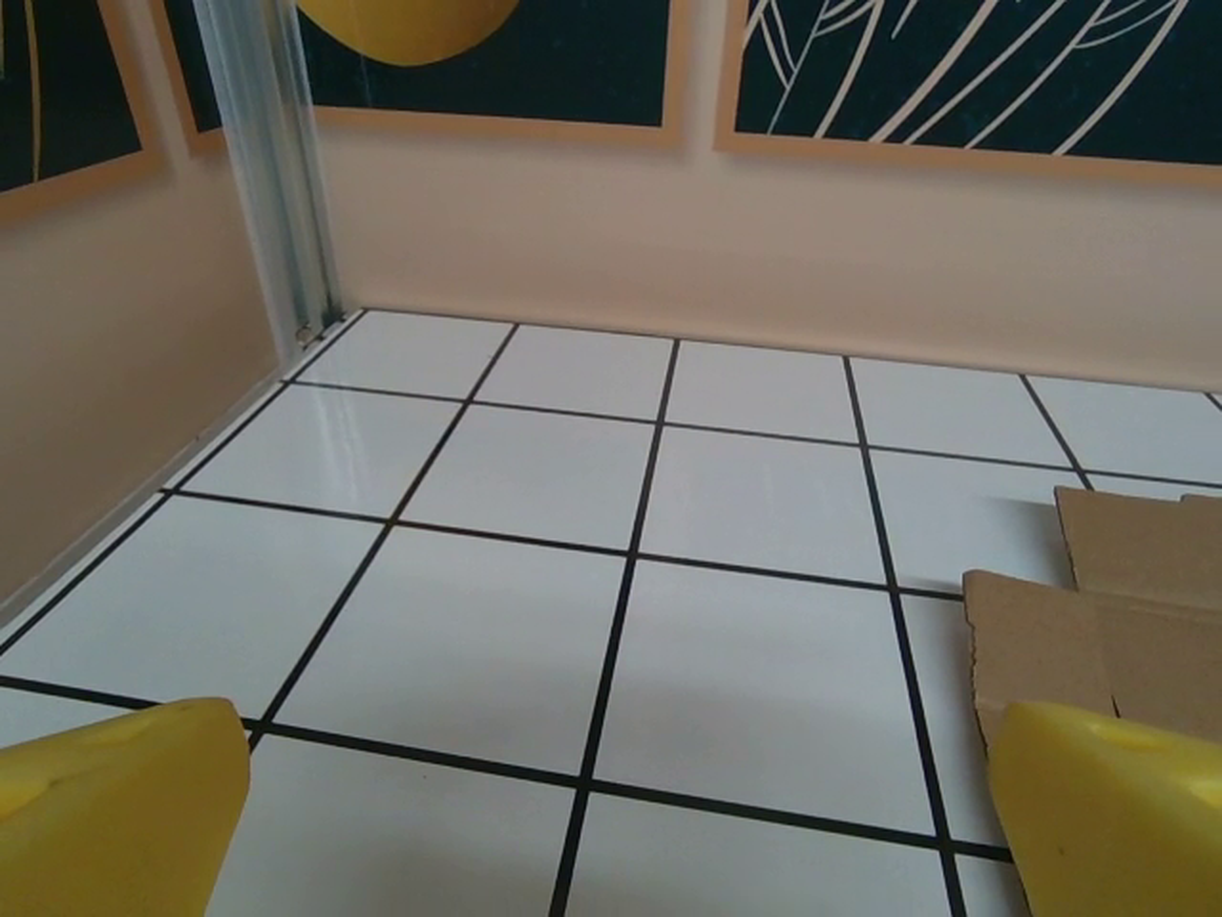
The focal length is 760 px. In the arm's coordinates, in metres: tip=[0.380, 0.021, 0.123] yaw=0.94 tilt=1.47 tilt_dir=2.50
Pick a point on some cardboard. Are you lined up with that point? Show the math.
Cardboard: at (1127, 648)
Going straight down, the gripper lands: below the image
Offset right in the image ≈ 0.179 m
Offset up in the image ≈ 0.121 m
Image right, in the arm's axes = (cos(yaw), sin(yaw)) = (cos(0.94), sin(0.94)) = (0.590, 0.808)
Image up, in the arm's axes = (-sin(yaw), cos(yaw)) = (-0.808, 0.590)
Move = offset right * image right + offset up * image up = 0.179 * (0.590, 0.808) + 0.121 * (-0.808, 0.590) = (0.008, 0.216) m
Target = tip + move = (0.380, 0.021) + (0.008, 0.216) = (0.388, 0.237) m
Distance to move = sqrt(0.008^2 + 0.216^2) = 0.216 m
Lined up (within 0.02 m)? 0.216 >= 0.02, so no
